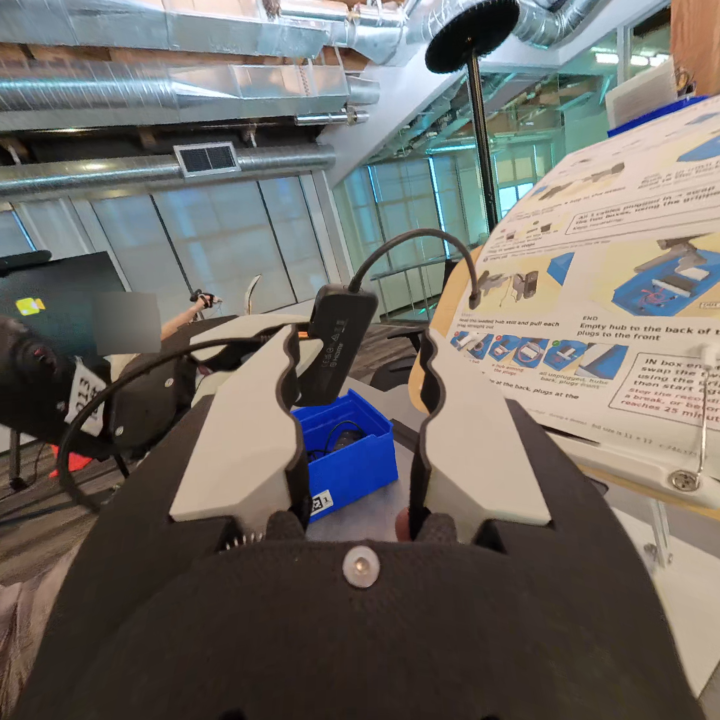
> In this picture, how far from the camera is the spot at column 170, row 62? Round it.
Around 255 centimetres.
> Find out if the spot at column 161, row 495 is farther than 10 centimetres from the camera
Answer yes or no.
no
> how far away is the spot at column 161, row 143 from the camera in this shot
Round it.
It's roughly 382 centimetres from the lens.
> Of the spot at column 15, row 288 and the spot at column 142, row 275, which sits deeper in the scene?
The spot at column 142, row 275, it's more distant.
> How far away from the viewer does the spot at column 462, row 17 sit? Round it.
The spot at column 462, row 17 sits about 124 centimetres away.
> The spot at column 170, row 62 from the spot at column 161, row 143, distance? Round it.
My estimate is 158 centimetres.
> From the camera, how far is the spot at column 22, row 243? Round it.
Around 373 centimetres.
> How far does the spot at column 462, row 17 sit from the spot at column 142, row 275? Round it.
It comes to 473 centimetres.
